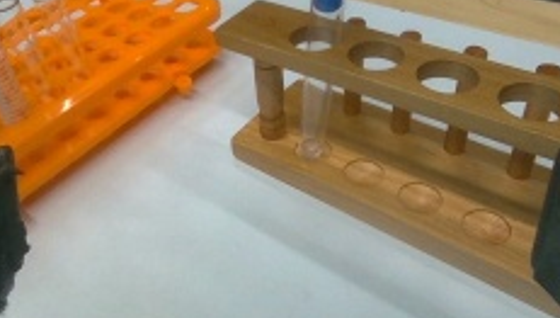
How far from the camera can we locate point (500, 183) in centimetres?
26.1

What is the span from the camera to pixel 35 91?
28.2 centimetres

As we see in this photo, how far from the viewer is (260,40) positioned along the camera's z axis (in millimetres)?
236

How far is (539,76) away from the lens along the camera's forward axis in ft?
0.667

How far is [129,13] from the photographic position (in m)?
0.344

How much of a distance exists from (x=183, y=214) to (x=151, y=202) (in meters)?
0.021

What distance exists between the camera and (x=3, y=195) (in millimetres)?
75

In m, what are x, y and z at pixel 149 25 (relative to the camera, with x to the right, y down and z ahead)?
(-0.085, -0.086, 0.331)

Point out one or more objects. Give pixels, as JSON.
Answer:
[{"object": "wooden rack", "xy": [488, 149]}]

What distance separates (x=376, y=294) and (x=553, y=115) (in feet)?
0.332

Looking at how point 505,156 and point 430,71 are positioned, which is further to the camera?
point 505,156

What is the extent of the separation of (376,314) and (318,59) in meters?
0.110

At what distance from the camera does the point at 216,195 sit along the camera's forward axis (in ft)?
0.937

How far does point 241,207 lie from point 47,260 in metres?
0.103

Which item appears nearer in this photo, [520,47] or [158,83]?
[158,83]

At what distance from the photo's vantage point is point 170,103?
347mm

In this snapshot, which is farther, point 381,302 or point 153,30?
point 153,30

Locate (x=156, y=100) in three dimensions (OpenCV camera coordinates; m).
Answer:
(-0.084, -0.039, 0.350)
